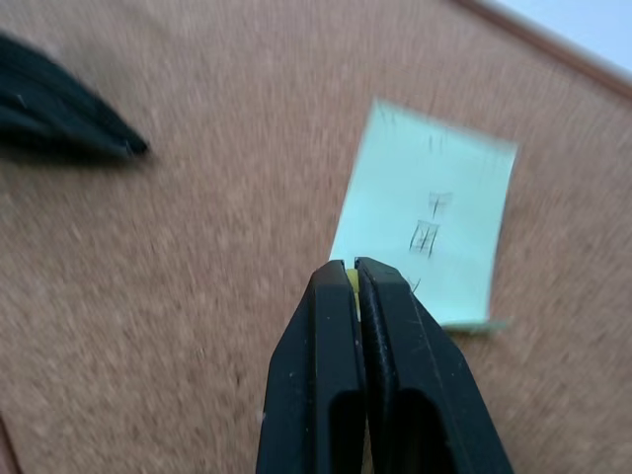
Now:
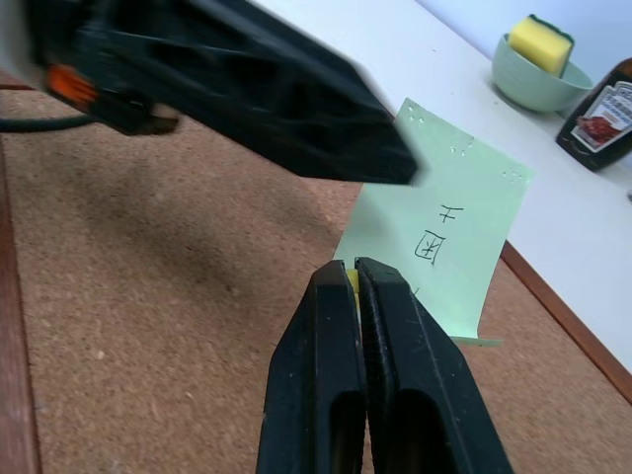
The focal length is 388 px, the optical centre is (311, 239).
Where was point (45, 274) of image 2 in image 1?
out of view
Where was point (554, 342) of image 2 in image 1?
[556, 89]
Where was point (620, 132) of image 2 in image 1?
out of view
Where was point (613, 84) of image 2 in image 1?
out of view
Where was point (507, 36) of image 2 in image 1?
out of view
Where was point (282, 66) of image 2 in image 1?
moved
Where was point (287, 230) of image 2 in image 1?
[208, 48]
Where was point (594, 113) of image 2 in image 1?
out of view
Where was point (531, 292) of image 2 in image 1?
[522, 49]
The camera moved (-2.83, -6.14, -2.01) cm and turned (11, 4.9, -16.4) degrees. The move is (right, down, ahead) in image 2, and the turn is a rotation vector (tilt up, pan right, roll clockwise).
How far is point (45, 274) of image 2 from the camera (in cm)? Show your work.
In image 1: out of view, so can't triangulate
Depth by eye ~ 15.1 cm
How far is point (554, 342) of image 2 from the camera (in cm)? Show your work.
In image 1: (556, 89)
Lens distortion: small
With the camera's turn undone = (556, 89) rotated by (-11, -4.9, 16.4) degrees = (524, 237)
Parallax in y = 237 - 342 = -105 px
Pixels from centre = 237 - 239 = -2 px
Depth = (focal length * move down - pixels from centre * move ahead) / parallax = (388 * (-6.14) - (-2) * (-2.01)) / (-105) = (-2382.32 - 4.02) / (-105) = -2386.34 / (-105) = 22.7 cm
